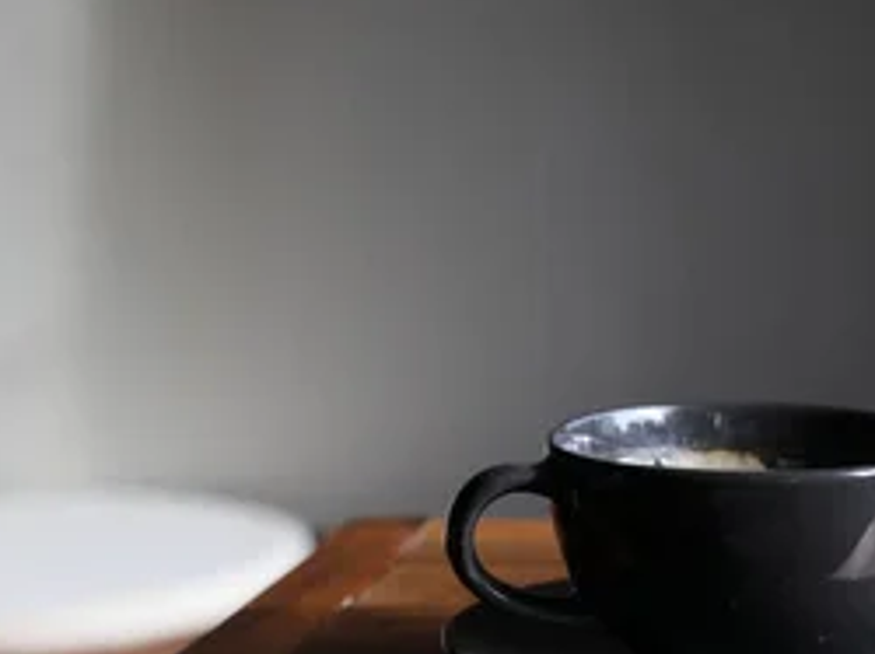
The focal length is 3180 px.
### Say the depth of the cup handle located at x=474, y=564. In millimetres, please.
818 mm.

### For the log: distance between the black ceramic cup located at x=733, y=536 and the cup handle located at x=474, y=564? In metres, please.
0.082 m.

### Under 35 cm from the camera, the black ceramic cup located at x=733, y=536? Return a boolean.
False

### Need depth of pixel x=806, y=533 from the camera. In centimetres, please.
77.0 cm.

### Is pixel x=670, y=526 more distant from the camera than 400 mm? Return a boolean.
True

